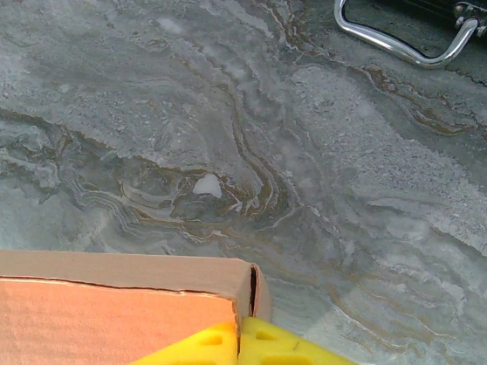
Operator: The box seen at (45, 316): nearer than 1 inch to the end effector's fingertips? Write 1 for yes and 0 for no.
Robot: 0
